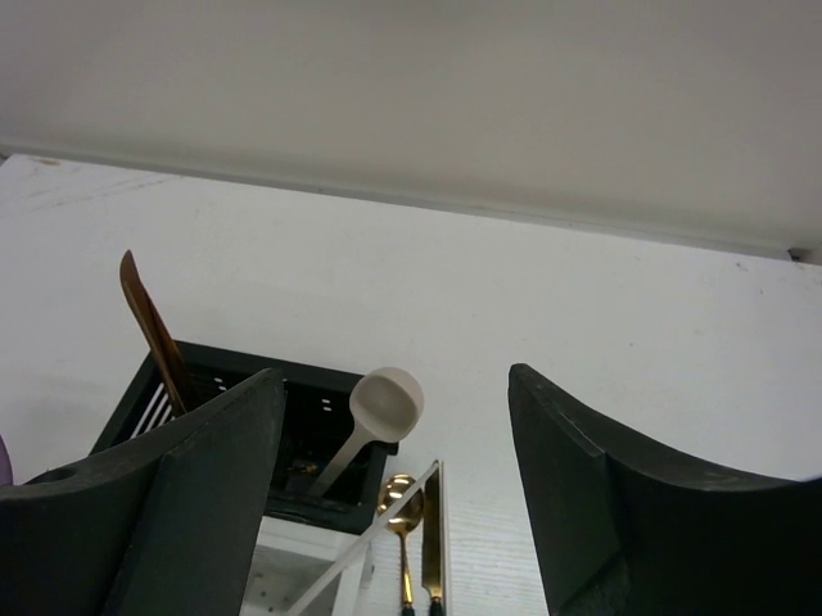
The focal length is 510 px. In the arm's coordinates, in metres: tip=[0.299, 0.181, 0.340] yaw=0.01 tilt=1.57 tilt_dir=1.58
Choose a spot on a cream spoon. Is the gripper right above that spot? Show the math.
Cream spoon: pixel (383, 408)
Going straight down, the gripper lands at: (394, 595)
Error right in the picture ≈ -0.008 m
Error up in the picture ≈ 0.077 m
Picture right, in the arm's axes = (cos(yaw), sin(yaw)) = (cos(0.01), sin(0.01)) = (1.000, 0.010)
Picture up, in the arm's axes = (-sin(yaw), cos(yaw)) = (-0.010, 1.000)
Move = error right × picture right + error up × picture up = -0.008 × (1.000, 0.010) + 0.077 × (-0.010, 1.000) = (-0.009, 0.077) m
Goal = tip + move = (0.299, 0.181) + (-0.009, 0.077) = (0.290, 0.258) m
Distance to move = √((-0.009)² + 0.077²) = 0.078 m
Lined up (within 0.02 m)? 0.078 ≥ 0.02, so no
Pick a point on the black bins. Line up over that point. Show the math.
Black bins: pixel (310, 443)
Going straight down, the gripper lands at: (394, 595)
Error right in the picture ≈ -0.072 m
Error up in the picture ≈ 0.107 m
Picture right, in the arm's axes = (cos(yaw), sin(yaw)) = (cos(0.01), sin(0.01)) = (1.000, 0.010)
Picture up, in the arm's axes = (-sin(yaw), cos(yaw)) = (-0.010, 1.000)
Move = error right × picture right + error up × picture up = -0.072 × (1.000, 0.010) + 0.107 × (-0.010, 1.000) = (-0.073, 0.106) m
Goal = tip + move = (0.299, 0.181) + (-0.073, 0.106) = (0.226, 0.287) m
Distance to move = √((-0.073)² + 0.106²) = 0.129 m
Lined up already (within 0.02 m)? 0.129 ≥ 0.02, so no
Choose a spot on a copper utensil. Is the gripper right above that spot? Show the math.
Copper utensil: pixel (148, 327)
Going straight down, the gripper lands at: (394, 595)
Error right in the picture ≈ -0.169 m
Error up in the picture ≈ 0.130 m
Picture right, in the arm's axes = (cos(yaw), sin(yaw)) = (cos(0.01), sin(0.01)) = (1.000, 0.010)
Picture up, in the arm's axes = (-sin(yaw), cos(yaw)) = (-0.010, 1.000)
Move = error right × picture right + error up × picture up = -0.169 × (1.000, 0.010) + 0.130 × (-0.010, 1.000) = (-0.170, 0.128) m
Goal = tip + move = (0.299, 0.181) + (-0.170, 0.128) = (0.129, 0.309) m
Distance to move = √((-0.170)² + 0.128²) = 0.213 m
Lined up (within 0.02 m)? 0.213 ≥ 0.02, so no
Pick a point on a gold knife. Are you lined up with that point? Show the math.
Gold knife: pixel (433, 540)
Going straight down, the gripper lands at: (394, 595)
Error right in the picture ≈ 0.032 m
Error up in the picture ≈ 0.040 m
Picture right, in the arm's axes = (cos(yaw), sin(yaw)) = (cos(0.01), sin(0.01)) = (1.000, 0.010)
Picture up, in the arm's axes = (-sin(yaw), cos(yaw)) = (-0.010, 1.000)
Move = error right × picture right + error up × picture up = 0.032 × (1.000, 0.010) + 0.040 × (-0.010, 1.000) = (0.032, 0.040) m
Goal = tip + move = (0.299, 0.181) + (0.032, 0.040) = (0.331, 0.221) m
Distance to move = √(0.032² + 0.040²) = 0.051 m
Lined up (within 0.02 m)? 0.051 ≥ 0.02, so no
